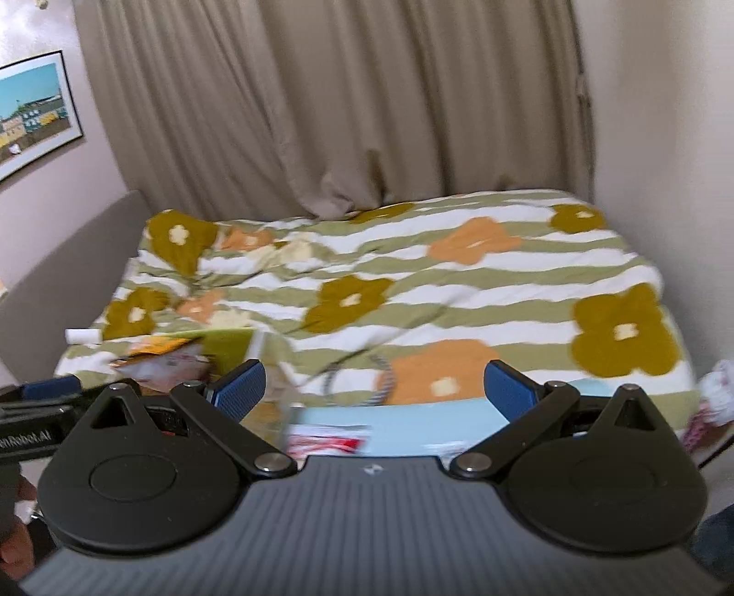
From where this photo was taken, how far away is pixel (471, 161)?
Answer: Maybe 129.0 cm.
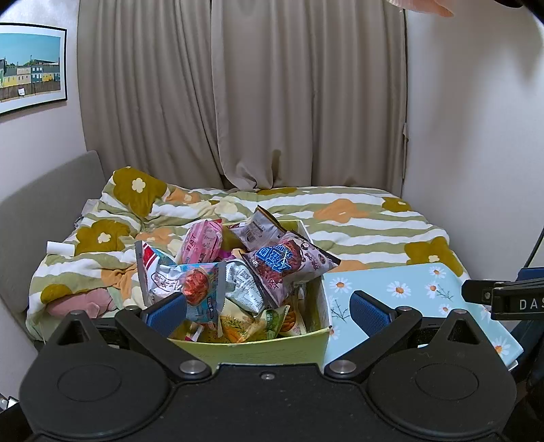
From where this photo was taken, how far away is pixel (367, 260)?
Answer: Maybe 92.0 cm.
